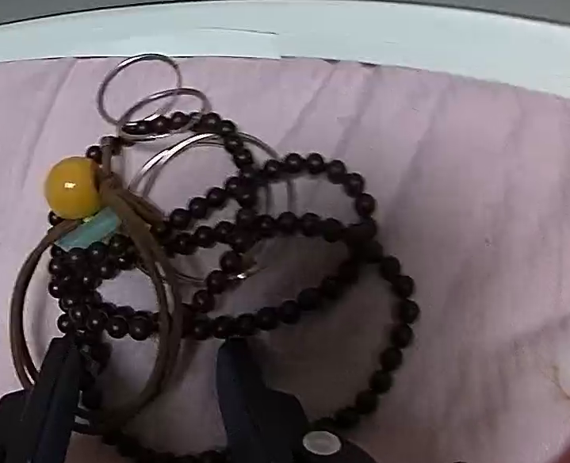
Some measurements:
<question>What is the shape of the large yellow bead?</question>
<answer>The large yellow bead is round, like a ball.</answer>
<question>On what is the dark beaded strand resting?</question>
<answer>The dark beaded strand is resting on a pink cloth.</answer>
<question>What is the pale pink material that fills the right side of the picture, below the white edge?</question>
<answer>It is a piece of pale pink cloth.</answer>
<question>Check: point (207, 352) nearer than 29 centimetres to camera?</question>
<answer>yep</answer>
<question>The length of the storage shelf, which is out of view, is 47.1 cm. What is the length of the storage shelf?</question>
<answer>The storage shelf is 47.1 cm long.</answer>
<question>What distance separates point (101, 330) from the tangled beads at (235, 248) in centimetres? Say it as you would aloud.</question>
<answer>four centimetres</answer>
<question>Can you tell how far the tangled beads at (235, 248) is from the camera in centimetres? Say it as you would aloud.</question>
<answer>thirteen centimetres</answer>
